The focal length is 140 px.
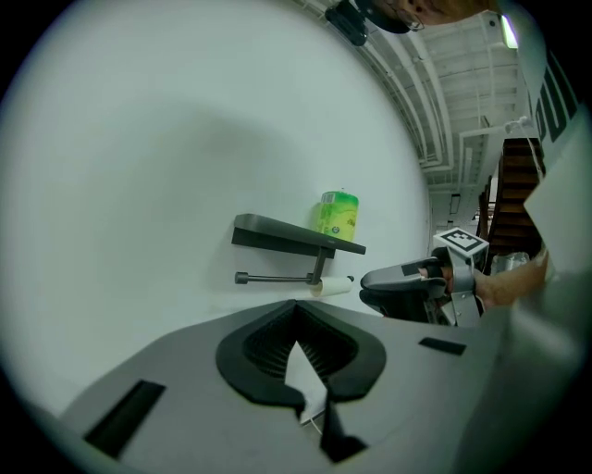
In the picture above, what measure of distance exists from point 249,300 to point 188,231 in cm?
16.9

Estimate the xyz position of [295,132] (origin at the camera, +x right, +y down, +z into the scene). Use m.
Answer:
(0.000, -0.245, 0.287)

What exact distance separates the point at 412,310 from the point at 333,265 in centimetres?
25.2

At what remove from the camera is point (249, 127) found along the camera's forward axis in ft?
0.743

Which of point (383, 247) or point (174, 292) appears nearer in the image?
point (174, 292)

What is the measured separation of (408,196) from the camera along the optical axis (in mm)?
774

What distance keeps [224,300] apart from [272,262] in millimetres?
119

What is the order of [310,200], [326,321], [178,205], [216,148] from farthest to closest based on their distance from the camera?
[310,200], [216,148], [178,205], [326,321]

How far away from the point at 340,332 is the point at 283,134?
349 millimetres

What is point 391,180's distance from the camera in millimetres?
600

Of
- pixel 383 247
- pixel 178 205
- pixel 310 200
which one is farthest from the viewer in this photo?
pixel 383 247

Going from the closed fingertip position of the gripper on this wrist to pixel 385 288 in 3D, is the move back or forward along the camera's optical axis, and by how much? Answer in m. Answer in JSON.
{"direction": "forward", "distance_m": 0.046}

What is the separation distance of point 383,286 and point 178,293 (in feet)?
1.020

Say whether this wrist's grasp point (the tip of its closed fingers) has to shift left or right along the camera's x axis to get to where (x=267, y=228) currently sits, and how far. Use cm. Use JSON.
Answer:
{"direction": "left", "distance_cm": 4.2}

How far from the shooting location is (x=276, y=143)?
264mm

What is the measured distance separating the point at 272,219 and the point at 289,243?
0.129 m

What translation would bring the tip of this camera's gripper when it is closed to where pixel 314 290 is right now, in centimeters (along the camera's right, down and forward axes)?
(2.9, 5.4, 15.7)

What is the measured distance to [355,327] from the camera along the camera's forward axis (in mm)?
64

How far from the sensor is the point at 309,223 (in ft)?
1.083

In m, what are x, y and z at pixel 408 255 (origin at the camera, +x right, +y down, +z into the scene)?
(0.795, 0.132, 0.823)

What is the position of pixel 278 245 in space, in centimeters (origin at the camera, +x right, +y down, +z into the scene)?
(-3.4, 2.0, 28.4)

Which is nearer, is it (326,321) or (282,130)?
(326,321)

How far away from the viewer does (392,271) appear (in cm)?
15.9

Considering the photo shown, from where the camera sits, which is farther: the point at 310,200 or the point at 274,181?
the point at 310,200

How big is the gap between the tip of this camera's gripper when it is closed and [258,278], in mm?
100

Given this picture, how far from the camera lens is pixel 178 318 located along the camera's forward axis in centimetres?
18.1

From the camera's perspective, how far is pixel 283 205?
0.287 m
